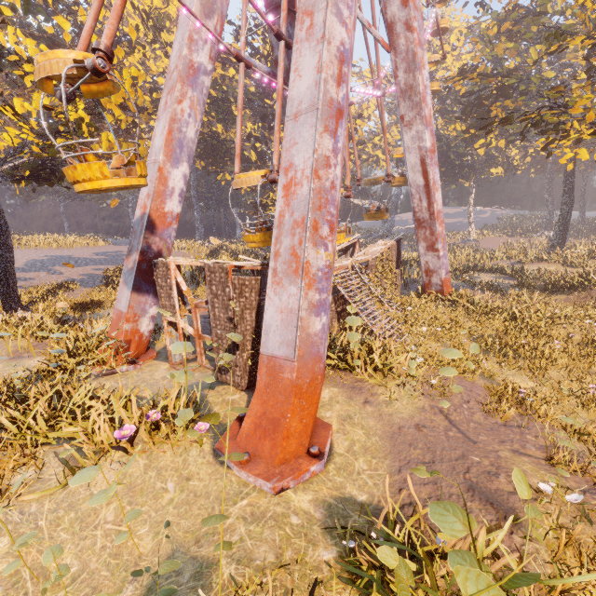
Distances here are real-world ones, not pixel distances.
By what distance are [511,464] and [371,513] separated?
10.4 feet

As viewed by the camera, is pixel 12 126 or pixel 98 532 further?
pixel 12 126

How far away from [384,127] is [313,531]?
19.0 m

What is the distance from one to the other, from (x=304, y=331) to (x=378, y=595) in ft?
14.0

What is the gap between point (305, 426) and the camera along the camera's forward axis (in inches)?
257

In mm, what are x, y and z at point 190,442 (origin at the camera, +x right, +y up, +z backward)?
(-2333, -3142, -6465)

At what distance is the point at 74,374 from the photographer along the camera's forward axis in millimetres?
10586

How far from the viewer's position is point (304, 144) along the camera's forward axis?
282 inches

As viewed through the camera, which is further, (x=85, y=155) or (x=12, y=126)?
(x=12, y=126)

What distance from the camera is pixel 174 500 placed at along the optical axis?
5691mm

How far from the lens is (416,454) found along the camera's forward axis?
662cm

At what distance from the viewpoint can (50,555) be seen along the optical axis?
3.85 m

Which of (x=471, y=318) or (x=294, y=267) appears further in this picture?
(x=471, y=318)

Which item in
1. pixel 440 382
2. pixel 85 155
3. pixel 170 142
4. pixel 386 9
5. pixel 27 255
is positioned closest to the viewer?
pixel 85 155

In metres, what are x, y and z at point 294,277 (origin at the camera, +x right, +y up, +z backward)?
(-0.07, 0.48, -6.84)

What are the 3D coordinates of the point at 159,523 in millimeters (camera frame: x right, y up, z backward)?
(-2485, -4058, -5355)

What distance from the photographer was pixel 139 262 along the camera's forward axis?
11.4 meters

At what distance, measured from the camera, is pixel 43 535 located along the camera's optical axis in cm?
514

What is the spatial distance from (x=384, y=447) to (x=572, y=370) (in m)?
7.74

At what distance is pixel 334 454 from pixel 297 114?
8235mm

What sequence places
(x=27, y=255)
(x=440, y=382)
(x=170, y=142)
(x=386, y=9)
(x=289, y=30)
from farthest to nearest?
(x=27, y=255) > (x=289, y=30) > (x=386, y=9) > (x=170, y=142) > (x=440, y=382)

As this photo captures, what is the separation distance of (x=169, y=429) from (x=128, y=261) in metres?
7.85

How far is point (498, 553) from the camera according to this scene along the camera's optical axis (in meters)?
4.17
